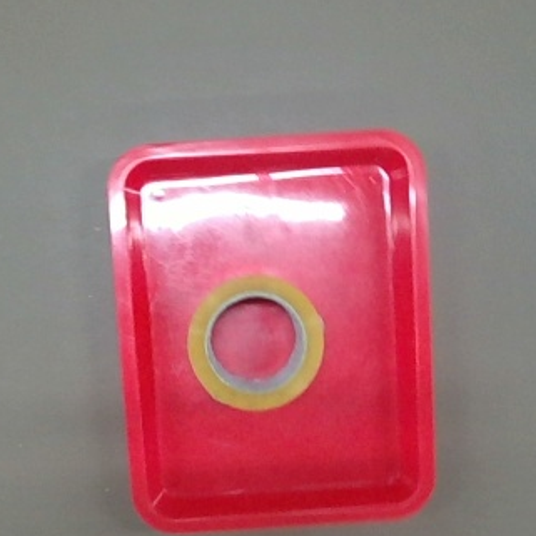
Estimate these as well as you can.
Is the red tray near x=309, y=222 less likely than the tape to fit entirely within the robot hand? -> yes
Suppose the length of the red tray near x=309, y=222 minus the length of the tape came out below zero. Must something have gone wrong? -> yes
